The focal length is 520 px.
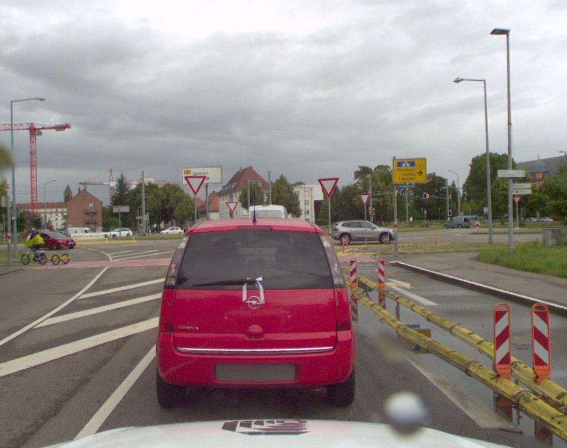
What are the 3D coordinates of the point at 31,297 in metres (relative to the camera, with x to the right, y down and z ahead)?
(-6.29, 1.79, 12.55)

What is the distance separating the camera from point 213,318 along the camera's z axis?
400 centimetres

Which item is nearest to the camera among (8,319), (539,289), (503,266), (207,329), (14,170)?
(207,329)

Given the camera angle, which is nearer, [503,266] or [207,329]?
[207,329]

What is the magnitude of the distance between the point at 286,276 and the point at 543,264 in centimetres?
1261

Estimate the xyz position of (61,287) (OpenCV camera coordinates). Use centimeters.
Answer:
(-647, 181, 1473)

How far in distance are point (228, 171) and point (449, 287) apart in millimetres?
13003

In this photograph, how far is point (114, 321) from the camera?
8.38 metres

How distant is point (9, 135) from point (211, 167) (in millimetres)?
15609

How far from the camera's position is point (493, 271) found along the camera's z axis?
15.0 meters

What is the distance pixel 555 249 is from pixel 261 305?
61.2 ft

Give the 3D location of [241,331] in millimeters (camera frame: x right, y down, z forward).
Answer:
(-339, 822, 4011)

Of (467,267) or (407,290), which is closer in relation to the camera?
(407,290)

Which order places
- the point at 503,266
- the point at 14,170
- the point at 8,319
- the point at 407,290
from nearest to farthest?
the point at 8,319
the point at 407,290
the point at 503,266
the point at 14,170

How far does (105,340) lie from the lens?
7.05 metres

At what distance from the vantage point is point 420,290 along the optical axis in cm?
1207

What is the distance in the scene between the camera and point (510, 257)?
54.2 feet

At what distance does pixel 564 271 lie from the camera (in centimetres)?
1313

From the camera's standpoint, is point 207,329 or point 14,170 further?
point 14,170

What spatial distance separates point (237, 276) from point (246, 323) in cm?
37

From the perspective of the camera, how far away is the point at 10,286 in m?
15.7

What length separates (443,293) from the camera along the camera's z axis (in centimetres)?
1193

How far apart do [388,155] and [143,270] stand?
11.7m
